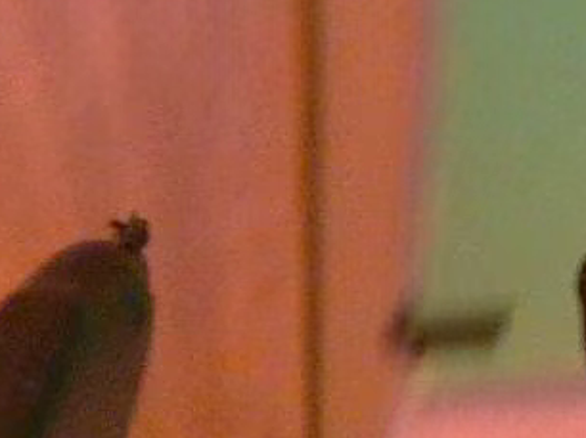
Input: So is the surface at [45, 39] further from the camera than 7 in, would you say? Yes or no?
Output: Yes
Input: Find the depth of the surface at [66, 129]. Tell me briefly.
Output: Depth: 16.7 in.
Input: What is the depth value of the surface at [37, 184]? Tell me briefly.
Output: It's roughly 17.6 in from the lens.
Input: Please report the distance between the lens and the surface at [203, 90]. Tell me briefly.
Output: It's 16.2 in away.
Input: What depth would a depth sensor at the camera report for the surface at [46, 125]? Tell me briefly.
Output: Maybe 16.7 in.
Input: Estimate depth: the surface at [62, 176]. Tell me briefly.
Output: Depth: 17.4 in.
